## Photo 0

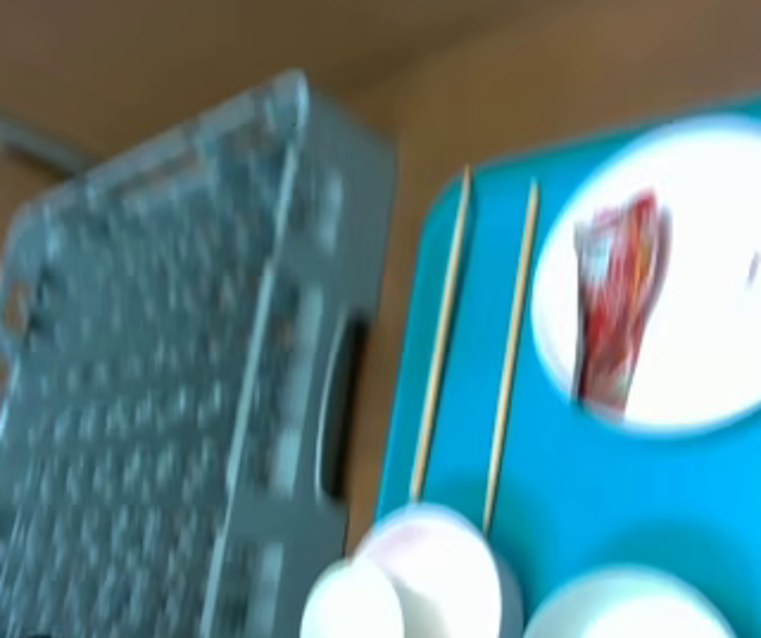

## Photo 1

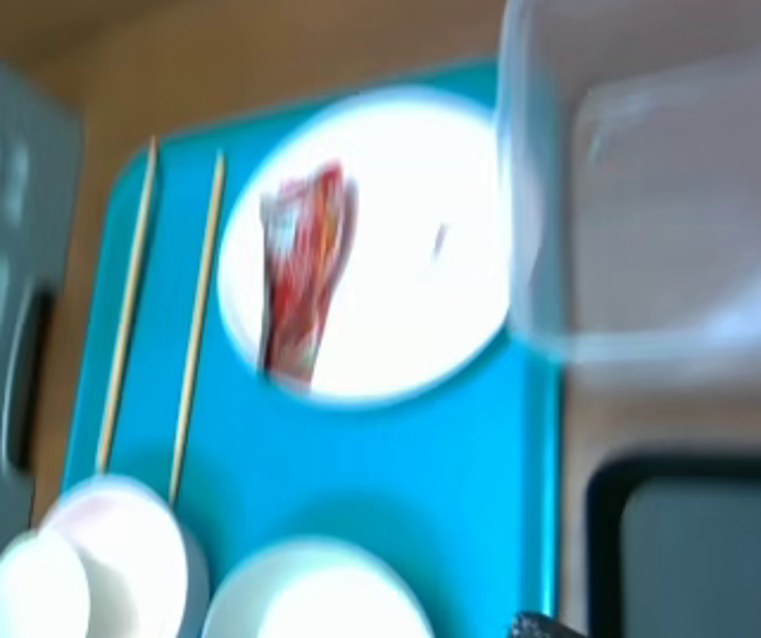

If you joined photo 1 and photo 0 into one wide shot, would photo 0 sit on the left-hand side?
yes

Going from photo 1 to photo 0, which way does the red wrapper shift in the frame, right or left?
right

